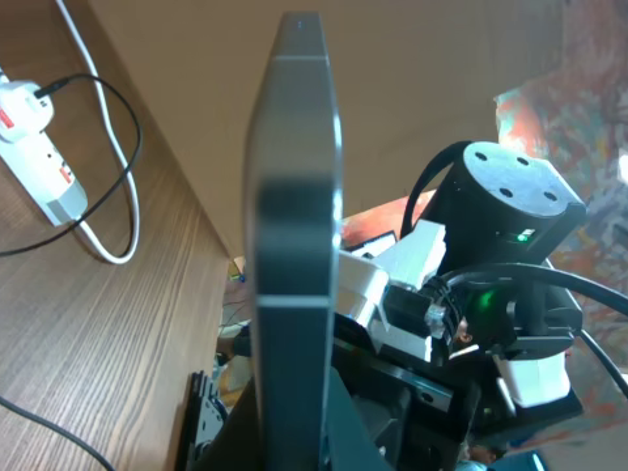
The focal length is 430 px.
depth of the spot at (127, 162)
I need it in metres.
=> 0.662 metres from the camera.
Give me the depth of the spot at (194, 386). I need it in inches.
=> Estimated at 25.0 inches.
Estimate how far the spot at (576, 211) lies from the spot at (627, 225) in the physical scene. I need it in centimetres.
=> 314.6 centimetres
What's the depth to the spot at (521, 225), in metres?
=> Somewhere near 0.197 metres.
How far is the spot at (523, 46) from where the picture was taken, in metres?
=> The spot at (523, 46) sits about 0.803 metres away.
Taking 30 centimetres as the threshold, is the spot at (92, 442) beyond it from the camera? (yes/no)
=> yes
